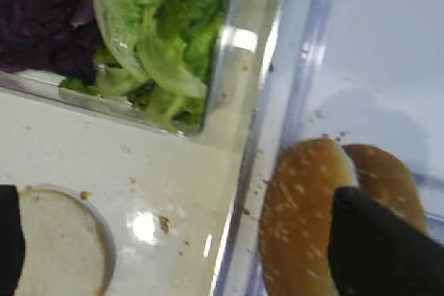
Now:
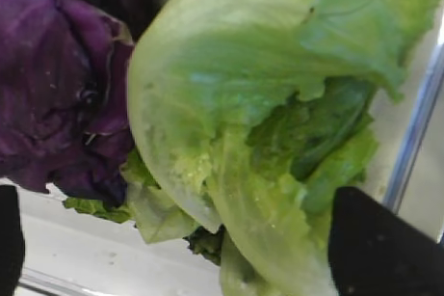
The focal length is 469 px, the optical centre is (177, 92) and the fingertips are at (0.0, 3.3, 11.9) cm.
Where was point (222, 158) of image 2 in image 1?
[143, 30]
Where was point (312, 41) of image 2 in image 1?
out of view
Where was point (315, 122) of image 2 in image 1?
[191, 11]
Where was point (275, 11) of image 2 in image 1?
out of view
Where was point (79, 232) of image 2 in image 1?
[67, 109]
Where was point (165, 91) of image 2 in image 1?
out of view
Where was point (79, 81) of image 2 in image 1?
out of view
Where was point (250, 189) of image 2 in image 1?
[157, 44]
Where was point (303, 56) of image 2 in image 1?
out of view
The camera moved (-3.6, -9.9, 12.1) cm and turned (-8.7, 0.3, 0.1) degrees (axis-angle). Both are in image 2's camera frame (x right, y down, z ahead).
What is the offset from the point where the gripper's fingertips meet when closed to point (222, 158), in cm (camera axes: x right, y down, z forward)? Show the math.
Same point in image 1: (143, 30)
Lens distortion: small
Without the rotation = (143, 30) rotated by (8.7, -0.3, -0.1) degrees = (139, -45)
Shift in y = -45 - 158 = -203 px
Pixels from centre = -45 - 92 = -137 px
Depth = (focal length × move down - pixels from centre × move ahead) / shift = (469 × (-9.9) - (-137) × 12.1) / (-203) = (-4643.1 - (-1657.7)) / (-203) = -2985.4 / (-203) = 14.7 cm
Right of the camera = (x - centre x) × depth / focal length = (222 - 177) × 14.7 / 469 = 1.4 cm
Down from the camera = (y - centre y) × depth / focal length = (158 - 92) × 14.7 / 469 = 2.1 cm
From the fingertips = (right, down, depth) - fingertips = (1.4, 2.1, 14.7) - (0.0, 3.3, 11.9) = (1.4, -1.2, 2.8) cm
Between the fingers? no
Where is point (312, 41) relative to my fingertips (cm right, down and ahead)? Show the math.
Same point in image 1: out of view, so can't triangulate
Depth by eye ≈ 11.6 cm
Right of the camera = (x - centre x) × depth / focal length = (312 - 177) × 11.6 / 469 = 3.3 cm
Down from the camera = (y - centre y) × depth / focal length = (41 - 92) × 11.6 / 469 = -1.3 cm
From the fingertips = (right, down, depth) - fingertips = (3.3, -1.3, 11.6) - (0.0, 3.3, 11.9) = (3.3, -4.6, -0.3) cm
Between the fingers? no
